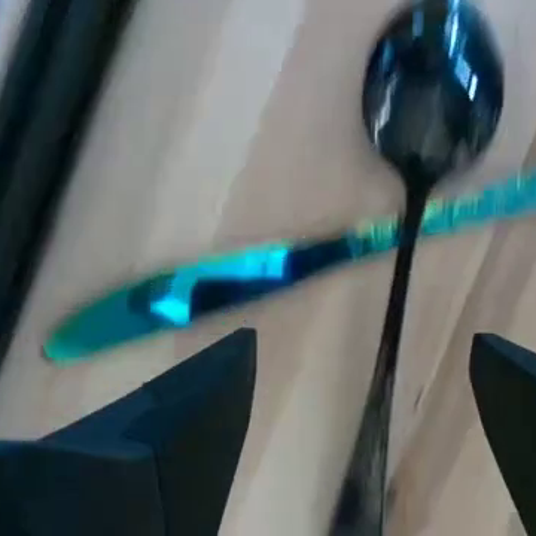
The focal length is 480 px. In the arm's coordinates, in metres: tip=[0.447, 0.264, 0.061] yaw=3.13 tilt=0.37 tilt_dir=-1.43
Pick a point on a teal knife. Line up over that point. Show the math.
Teal knife: pixel (273, 270)
Going straight down, the gripper lands at: (361, 329)
Offset right in the picture ≈ -0.030 m
Offset up in the picture ≈ 0.021 m
Picture right, in the arm's axes = (cos(yaw), sin(yaw)) = (cos(3.13), sin(3.13)) = (-1.000, 0.012)
Picture up, in the arm's axes = (-sin(yaw), cos(yaw)) = (-0.012, -1.000)
Move = offset right × picture right + offset up × picture up = -0.030 × (-1.000, 0.012) + 0.021 × (-0.012, -1.000) = (0.030, -0.021) m
Target = tip + move = (0.447, 0.264) + (0.030, -0.021) = (0.477, 0.243) m
Length of the move = √(0.030² + (-0.021)²) = 0.037 m
Lined up to begin with (within 0.02 m)? 0.037 ≥ 0.02, so no
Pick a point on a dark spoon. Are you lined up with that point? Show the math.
Dark spoon: pixel (414, 163)
Going straight down, the gripper lands at: (361, 329)
Offset right in the picture ≈ 0.018 m
Offset up in the picture ≈ 0.056 m
Picture right, in the arm's axes = (cos(yaw), sin(yaw)) = (cos(3.13), sin(3.13)) = (-1.000, 0.012)
Picture up, in the arm's axes = (-sin(yaw), cos(yaw)) = (-0.012, -1.000)
Move = offset right × picture right + offset up × picture up = 0.018 × (-1.000, 0.012) + 0.056 × (-0.012, -1.000) = (-0.019, -0.056) m
Target = tip + move = (0.447, 0.264) + (-0.019, -0.056) = (0.428, 0.208) m
Length of the move = √((-0.019)² + (-0.056)²) = 0.059 m
Lined up (within 0.02 m)? 0.059 ≥ 0.02, so no
